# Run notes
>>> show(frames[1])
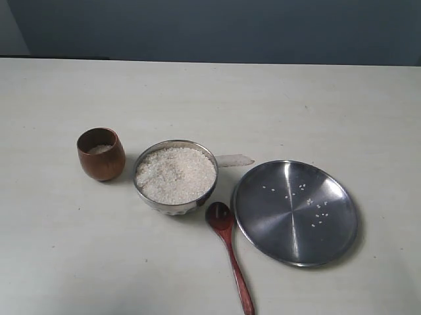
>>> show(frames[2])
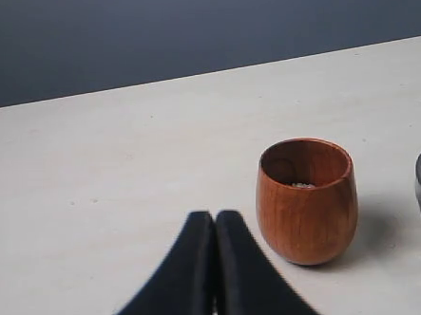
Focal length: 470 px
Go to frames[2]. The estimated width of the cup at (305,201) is 7.0 cm.
